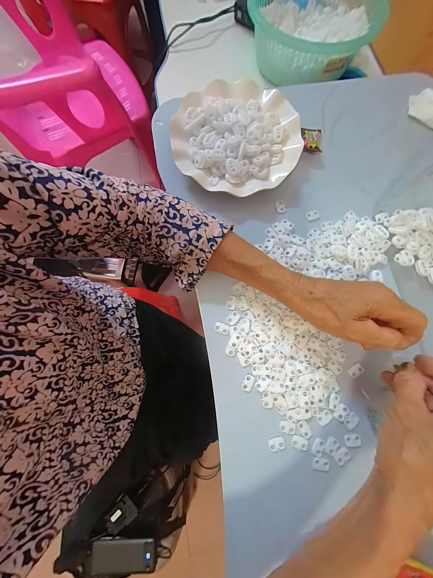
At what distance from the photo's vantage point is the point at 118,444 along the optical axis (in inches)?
11.24

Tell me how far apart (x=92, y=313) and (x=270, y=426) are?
280 mm

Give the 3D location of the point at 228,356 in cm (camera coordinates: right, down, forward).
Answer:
(1.5, 8.4, 26.5)

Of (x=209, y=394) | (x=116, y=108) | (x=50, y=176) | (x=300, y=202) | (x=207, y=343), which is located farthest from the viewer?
(x=116, y=108)

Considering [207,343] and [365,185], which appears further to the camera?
[365,185]

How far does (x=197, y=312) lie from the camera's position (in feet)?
3.382

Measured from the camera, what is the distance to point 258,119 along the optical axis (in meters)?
0.308

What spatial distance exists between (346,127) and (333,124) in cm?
2.1

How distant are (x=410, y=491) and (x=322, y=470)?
0.336 ft

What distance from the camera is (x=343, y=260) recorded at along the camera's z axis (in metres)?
0.289

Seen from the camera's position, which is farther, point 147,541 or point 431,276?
point 147,541

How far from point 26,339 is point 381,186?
0.489 m

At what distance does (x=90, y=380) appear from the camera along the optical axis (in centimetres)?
29.0

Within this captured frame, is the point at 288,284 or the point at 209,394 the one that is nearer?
the point at 288,284

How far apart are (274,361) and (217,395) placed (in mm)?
81

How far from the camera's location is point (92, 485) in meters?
0.227

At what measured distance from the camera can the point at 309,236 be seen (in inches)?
11.79

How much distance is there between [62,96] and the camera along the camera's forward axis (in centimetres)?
58.4

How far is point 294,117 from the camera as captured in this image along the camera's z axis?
310mm

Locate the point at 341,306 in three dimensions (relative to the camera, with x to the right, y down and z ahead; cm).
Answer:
(11.7, 1.7, 19.9)

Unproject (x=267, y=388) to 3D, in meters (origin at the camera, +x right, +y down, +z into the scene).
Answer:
(0.061, 0.118, 0.252)

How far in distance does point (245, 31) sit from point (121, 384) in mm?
808

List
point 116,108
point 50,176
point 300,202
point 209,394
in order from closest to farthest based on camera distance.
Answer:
point 50,176, point 300,202, point 209,394, point 116,108
